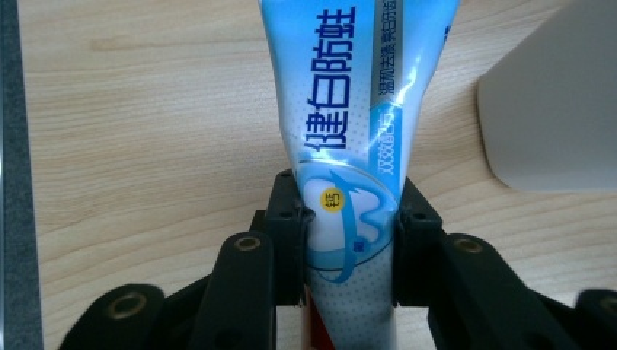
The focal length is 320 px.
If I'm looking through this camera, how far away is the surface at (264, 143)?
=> That's 16.6 cm.
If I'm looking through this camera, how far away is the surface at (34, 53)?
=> That's 16.9 cm.
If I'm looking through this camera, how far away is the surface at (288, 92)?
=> That's 8.0 cm.
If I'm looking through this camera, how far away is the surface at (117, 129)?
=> That's 16.5 cm.
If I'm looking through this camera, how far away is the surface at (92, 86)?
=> That's 16.8 cm.
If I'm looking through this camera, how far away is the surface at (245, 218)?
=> That's 16.1 cm.
